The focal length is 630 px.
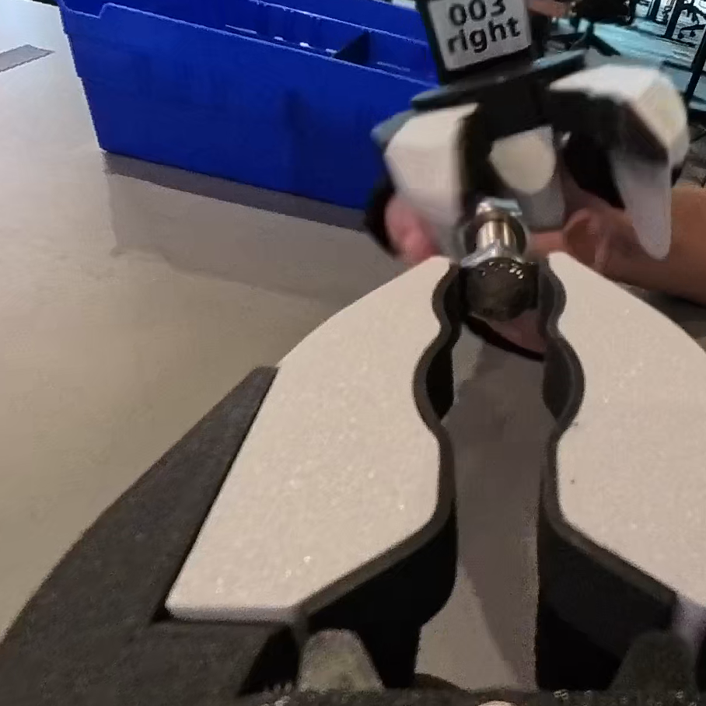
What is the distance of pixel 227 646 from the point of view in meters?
0.066

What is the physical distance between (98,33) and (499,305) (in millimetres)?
385

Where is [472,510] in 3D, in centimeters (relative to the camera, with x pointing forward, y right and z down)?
(26.0, 5.2, 6.5)

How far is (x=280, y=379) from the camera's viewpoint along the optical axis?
98mm

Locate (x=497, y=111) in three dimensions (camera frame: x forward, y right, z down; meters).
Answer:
(0.225, 0.056, -0.092)

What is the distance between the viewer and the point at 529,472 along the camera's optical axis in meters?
0.276

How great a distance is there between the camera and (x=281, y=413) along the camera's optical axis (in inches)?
3.60

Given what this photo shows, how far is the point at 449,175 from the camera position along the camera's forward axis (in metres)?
0.149

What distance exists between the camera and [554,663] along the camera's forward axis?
0.696 feet

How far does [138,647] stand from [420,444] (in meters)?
0.035

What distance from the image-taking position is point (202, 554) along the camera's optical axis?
75 mm

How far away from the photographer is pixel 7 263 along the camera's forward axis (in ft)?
1.210

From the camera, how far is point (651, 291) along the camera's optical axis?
403 mm

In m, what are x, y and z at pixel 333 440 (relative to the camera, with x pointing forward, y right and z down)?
(0.086, -0.001, 0.011)
